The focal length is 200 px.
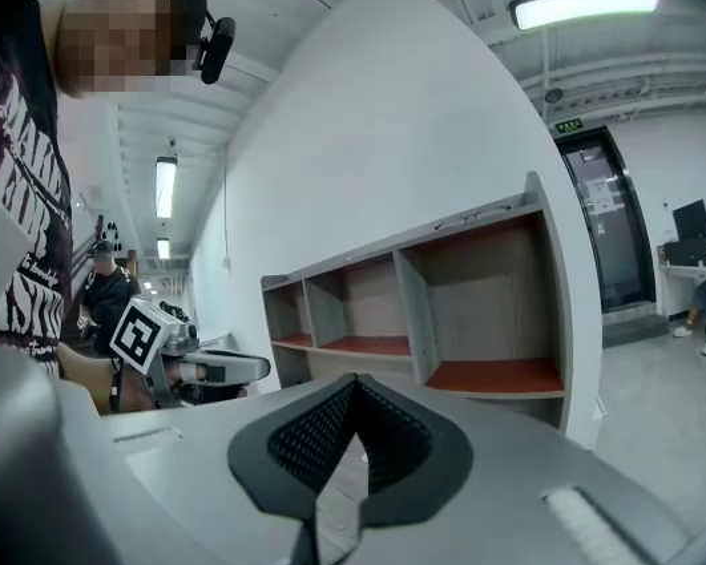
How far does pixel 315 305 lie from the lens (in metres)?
0.58

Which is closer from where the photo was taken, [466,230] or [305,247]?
[466,230]

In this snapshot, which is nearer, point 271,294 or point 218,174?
point 271,294

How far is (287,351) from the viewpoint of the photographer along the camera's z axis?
798 mm

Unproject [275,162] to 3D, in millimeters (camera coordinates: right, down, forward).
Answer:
(-400, -610, 906)

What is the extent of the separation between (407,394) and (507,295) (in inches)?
15.15

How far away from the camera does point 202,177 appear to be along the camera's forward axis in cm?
201.1

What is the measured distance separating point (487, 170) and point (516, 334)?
344 mm

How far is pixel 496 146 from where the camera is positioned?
31.0cm

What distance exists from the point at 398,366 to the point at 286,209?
30.31 inches

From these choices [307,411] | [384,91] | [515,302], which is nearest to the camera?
[307,411]

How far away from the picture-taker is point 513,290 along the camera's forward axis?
0.33 m

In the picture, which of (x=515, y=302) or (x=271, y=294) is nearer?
(x=515, y=302)

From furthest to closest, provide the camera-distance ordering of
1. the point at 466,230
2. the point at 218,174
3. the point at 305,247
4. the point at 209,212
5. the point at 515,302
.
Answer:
the point at 209,212 → the point at 218,174 → the point at 305,247 → the point at 515,302 → the point at 466,230

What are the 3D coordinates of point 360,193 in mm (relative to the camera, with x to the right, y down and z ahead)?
(22, -263, 560)

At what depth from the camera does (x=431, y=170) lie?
414 millimetres

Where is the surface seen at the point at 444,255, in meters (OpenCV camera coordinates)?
(0.205, -0.059, 0.421)

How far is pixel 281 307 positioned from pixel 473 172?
2.620 feet

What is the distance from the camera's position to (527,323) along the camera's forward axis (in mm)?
314

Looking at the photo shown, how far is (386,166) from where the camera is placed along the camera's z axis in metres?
0.49

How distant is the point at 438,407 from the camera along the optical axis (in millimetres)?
66

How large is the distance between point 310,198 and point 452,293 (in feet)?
1.96

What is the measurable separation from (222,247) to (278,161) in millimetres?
1148
